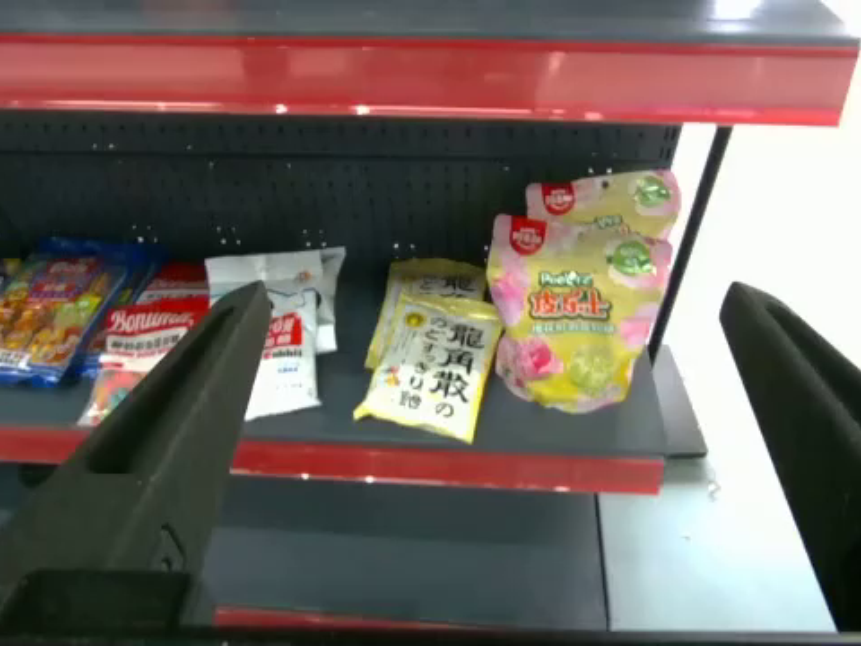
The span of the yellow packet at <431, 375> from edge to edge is 12.1 centimeters.
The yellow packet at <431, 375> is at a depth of 66.5 centimeters.
